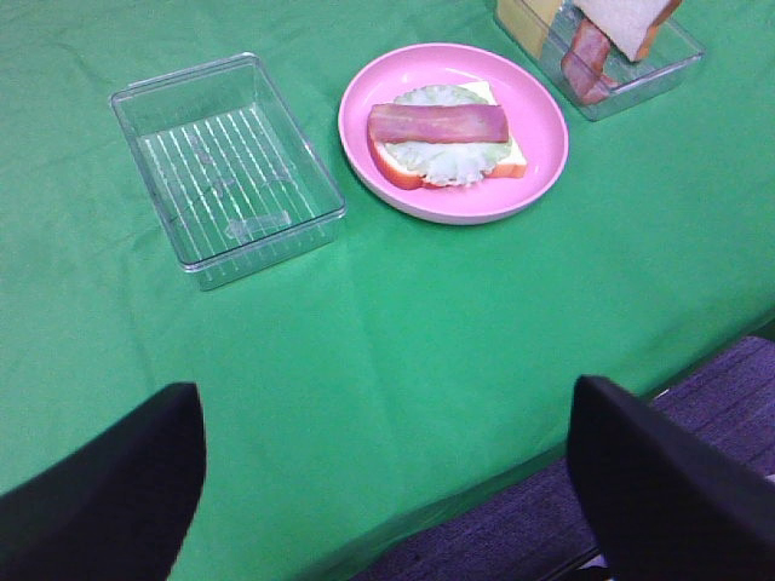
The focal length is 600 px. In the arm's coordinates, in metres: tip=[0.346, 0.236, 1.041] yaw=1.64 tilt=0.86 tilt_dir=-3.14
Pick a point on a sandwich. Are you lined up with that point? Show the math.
Sandwich: pixel (442, 136)
Spot straight below the gripper: (334, 538)
Offset right in the image: about 0.080 m
Offset up in the image: about 0.327 m
Image right, in the arm's axes = (cos(yaw), sin(yaw)) = (cos(1.64), sin(1.64)) = (-0.069, 0.998)
Image up, in the arm's axes = (-sin(yaw), cos(yaw)) = (-0.998, -0.069)
Move = offset right * image right + offset up * image up = 0.080 * (-0.069, 0.998) + 0.327 * (-0.998, -0.069) = (-0.332, 0.057) m
Goal = tip + move = (0.346, 0.236) + (-0.332, 0.057) = (0.014, 0.293) m
Distance to move = sqrt((-0.332)^2 + 0.057^2) = 0.337 m
Lined up (within 0.02 m)? 0.337 >= 0.02, so no
